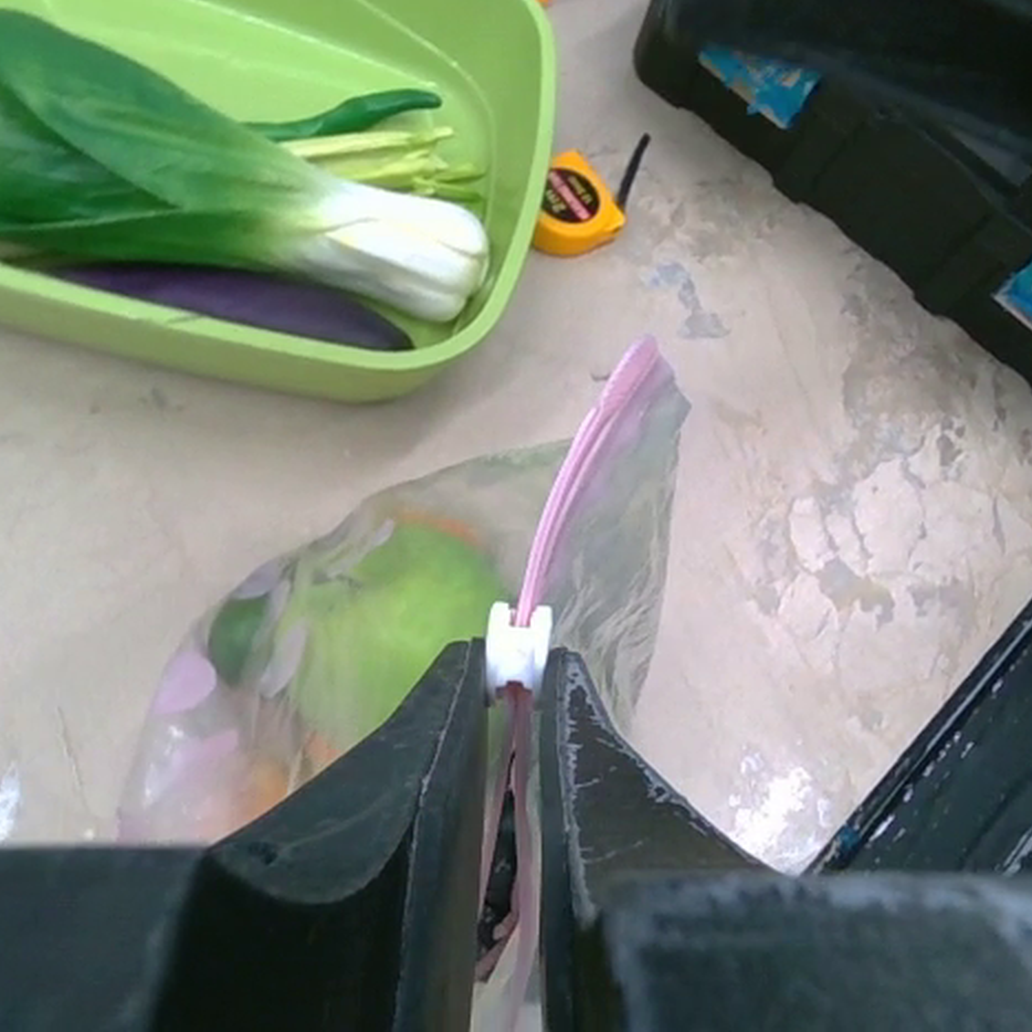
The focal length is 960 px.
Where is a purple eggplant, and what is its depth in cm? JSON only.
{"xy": [261, 301], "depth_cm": 43.7}
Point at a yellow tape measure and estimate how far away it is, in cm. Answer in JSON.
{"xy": [582, 213], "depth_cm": 54.7}
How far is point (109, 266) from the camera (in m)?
0.421
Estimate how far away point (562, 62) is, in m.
0.617
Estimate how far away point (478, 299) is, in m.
0.479
